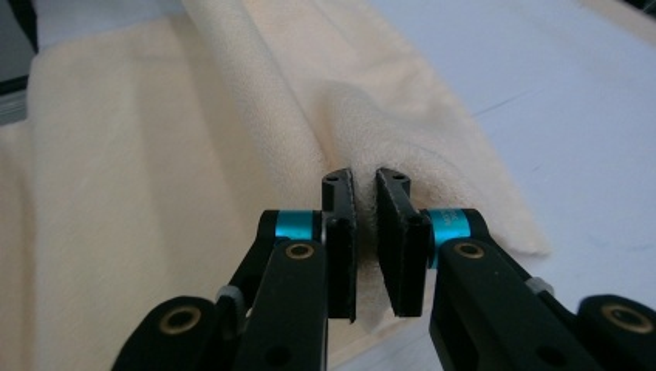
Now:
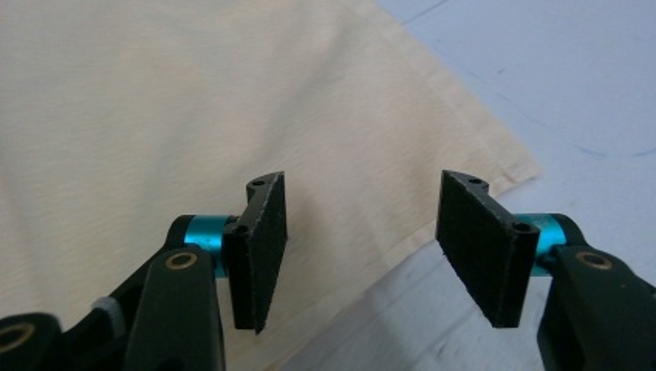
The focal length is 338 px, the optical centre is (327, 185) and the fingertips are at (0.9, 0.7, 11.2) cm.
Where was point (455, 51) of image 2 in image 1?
[505, 145]
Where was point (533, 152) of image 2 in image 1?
[551, 234]
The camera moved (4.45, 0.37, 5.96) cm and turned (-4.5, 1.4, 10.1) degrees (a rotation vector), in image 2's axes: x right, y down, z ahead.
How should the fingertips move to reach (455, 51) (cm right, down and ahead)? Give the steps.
Match in image 1: (505, 145)
Lens distortion: small
With the camera's turn undone = (505, 145) rotated by (4.5, -1.4, -10.1) degrees = (485, 88)
Parallax in y = 88 − 51 = 37 px
Pixels from centre = 88 − 185 = -97 px
Depth = (focal length × move down − pixels from centre × move ahead) ÷ parallax = (338 × 0.37 − (-97) × 5.96) ÷ 37 = (125.06 − (-578.12)) ÷ 37 = 703.18 ÷ 37 = 19.0 cm
Right of the camera = (x − centre x) × depth ÷ focal length = (455 − 327) × 19.0 ÷ 338 = 7.2 cm
Down from the camera = (y − centre y) × depth ÷ focal length = (51 − 185) × 19.0 ÷ 338 = -7.5 cm
Offset = (right, down, depth) − fingertips = (7.2, -7.5, 19.0) − (0.9, 0.7, 11.2) = (6.3, -8.2, 7.8) cm
Between the fingers? no
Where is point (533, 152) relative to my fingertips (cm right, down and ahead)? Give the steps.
Match in image 1: (551, 234)
Lens distortion: small
With the camera's turn undone = (551, 234) rotated by (4.5, -1.4, -10.1) degrees = (541, 168)
Parallax in y = 168 − 152 = 16 px
Pixels from centre = 168 − 185 = -17 px
Depth = (focal length × move down − pixels from centre × move ahead) ÷ parallax = (338 × 0.37 − (-17) × 5.96) ÷ 16 = (125.06 − (-101.32)) ÷ 16 = 226.38 ÷ 16 = 14.1 cm
Right of the camera = (x − centre x) × depth ÷ focal length = (533 − 327) × 14.1 ÷ 338 = 8.6 cm
Down from the camera = (y − centre y) × depth ÷ focal length = (152 − 185) × 14.1 ÷ 338 = -1.4 cm
Offset = (right, down, depth) − fingertips = (8.6, -1.4, 14.1) − (0.9, 0.7, 11.2) = (7.7, -2.1, 2.9) cm
Between the fingers? no
